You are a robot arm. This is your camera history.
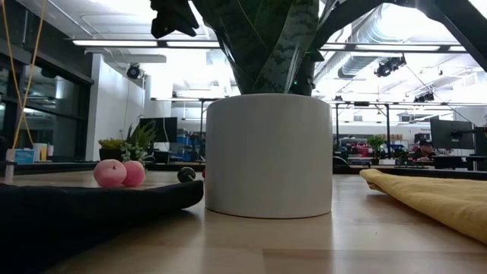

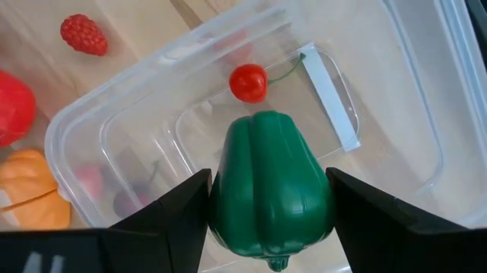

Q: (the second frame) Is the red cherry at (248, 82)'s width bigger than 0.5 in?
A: yes
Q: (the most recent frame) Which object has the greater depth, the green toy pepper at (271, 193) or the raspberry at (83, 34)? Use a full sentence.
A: Of the green toy pepper at (271, 193) and the raspberry at (83, 34), the one with the larger depth is the raspberry.
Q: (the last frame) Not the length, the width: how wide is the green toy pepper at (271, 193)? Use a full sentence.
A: The physical width of the green toy pepper at (271, 193) comes out to 1.7 in.
